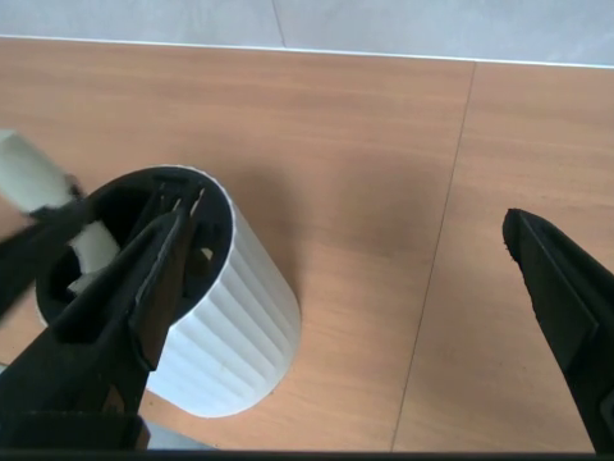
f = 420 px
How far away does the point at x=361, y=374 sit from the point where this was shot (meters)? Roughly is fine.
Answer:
0.39
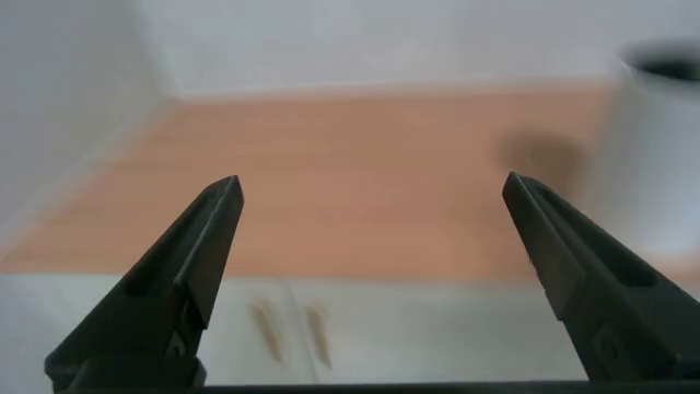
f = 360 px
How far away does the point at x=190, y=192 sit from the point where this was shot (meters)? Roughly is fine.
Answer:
0.54
